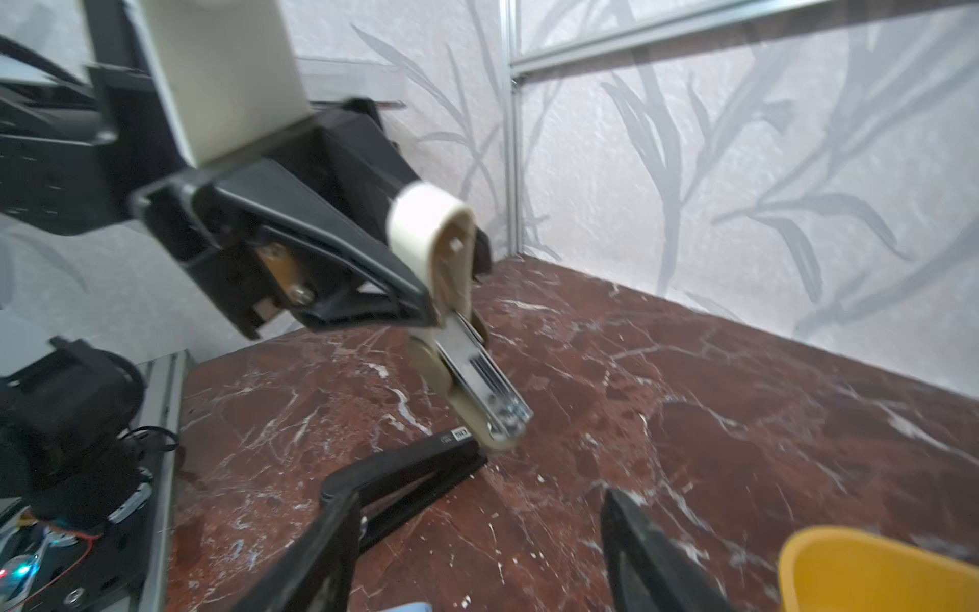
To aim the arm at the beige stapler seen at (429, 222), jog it 1.2 cm left and 6.5 cm up.
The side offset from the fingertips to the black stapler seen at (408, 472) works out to 5.4 cm left.
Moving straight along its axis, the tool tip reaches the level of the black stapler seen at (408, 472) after 13.7 cm.
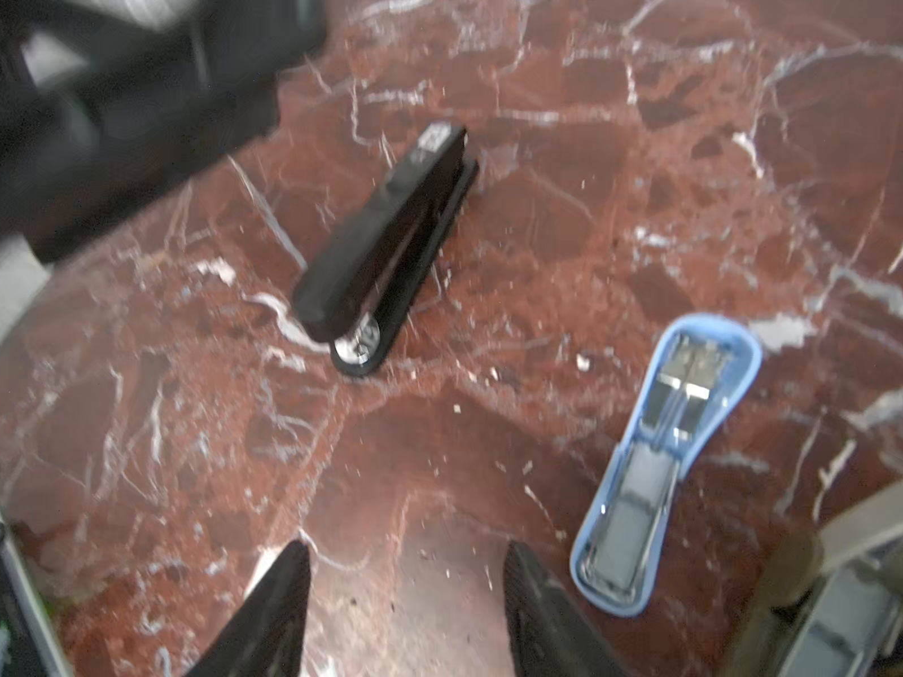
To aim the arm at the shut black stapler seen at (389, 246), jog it 0.4 cm left and 3.9 cm up.
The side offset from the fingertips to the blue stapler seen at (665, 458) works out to 10.5 cm right.
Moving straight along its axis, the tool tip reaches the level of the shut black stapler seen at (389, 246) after 13.6 cm.
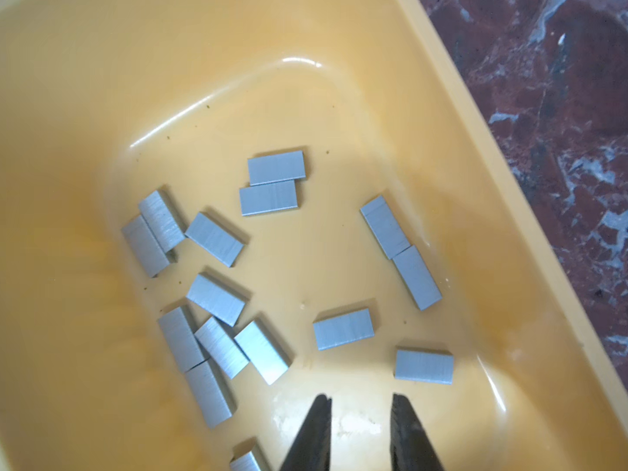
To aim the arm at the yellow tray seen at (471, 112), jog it 3.4 cm right and 8.0 cm up.
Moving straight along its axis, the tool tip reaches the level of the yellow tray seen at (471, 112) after 2.8 cm.
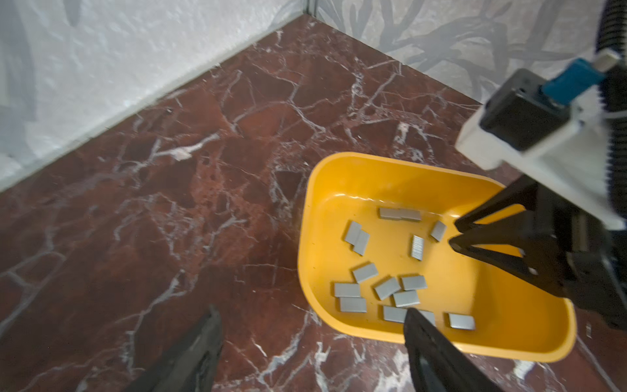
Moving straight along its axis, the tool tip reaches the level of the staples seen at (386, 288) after 10.6 cm.
